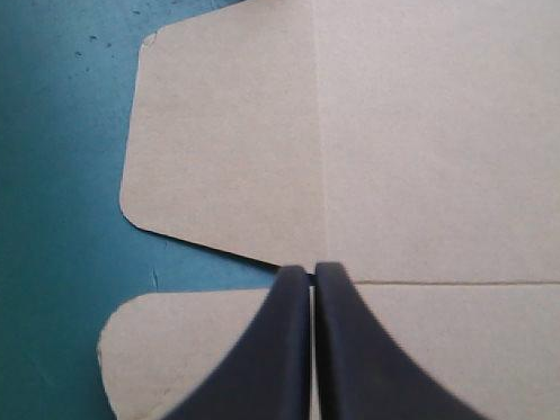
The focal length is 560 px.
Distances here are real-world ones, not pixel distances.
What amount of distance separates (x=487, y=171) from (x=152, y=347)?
184 millimetres

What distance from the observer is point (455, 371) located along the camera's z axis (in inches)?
9.54

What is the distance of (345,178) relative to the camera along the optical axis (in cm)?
28.0

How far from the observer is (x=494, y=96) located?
309 mm

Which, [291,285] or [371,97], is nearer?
[291,285]

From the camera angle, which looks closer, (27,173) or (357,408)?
(357,408)

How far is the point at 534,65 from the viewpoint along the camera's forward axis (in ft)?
1.054

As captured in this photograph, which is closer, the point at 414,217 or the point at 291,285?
the point at 291,285

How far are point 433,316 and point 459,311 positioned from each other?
0.013 meters

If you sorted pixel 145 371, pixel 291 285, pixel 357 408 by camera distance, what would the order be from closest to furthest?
1. pixel 357 408
2. pixel 291 285
3. pixel 145 371

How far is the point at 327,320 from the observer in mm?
94

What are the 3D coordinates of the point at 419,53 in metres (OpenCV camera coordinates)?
(0.082, -0.092, 0.319)

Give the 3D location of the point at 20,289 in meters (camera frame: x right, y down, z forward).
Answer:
(-0.109, 0.033, 0.247)

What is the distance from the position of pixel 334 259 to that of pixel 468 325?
66 mm

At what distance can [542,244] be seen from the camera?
0.271 meters

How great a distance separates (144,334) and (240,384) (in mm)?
175

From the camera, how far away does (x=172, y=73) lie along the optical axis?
0.988 ft

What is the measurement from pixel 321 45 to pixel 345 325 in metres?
0.253

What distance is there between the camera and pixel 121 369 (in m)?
0.236

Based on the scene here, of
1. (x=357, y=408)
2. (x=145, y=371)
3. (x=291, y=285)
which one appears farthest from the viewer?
(x=145, y=371)

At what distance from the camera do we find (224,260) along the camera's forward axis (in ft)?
0.847

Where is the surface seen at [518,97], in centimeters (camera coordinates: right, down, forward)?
(13.6, -6.4, 31.0)

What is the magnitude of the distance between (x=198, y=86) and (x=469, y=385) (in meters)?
0.196
